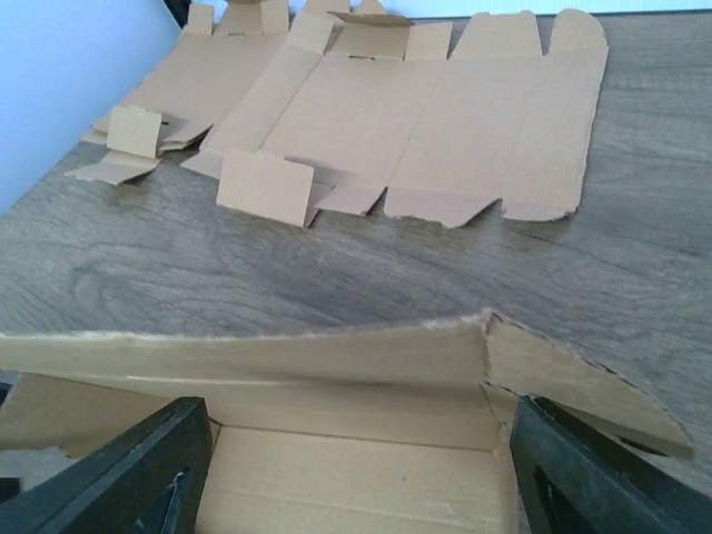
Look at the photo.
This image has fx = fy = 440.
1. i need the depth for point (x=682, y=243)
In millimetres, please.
It's roughly 256 millimetres from the lens.
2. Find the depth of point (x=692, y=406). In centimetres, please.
I'd say 21.0 centimetres.
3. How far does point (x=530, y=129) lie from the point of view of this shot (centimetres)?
About 34.1 centimetres.
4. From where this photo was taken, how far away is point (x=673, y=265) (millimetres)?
It's roughly 250 millimetres from the lens.
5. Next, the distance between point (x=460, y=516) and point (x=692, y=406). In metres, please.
They're about 0.126 metres apart.
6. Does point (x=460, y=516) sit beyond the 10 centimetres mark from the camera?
yes
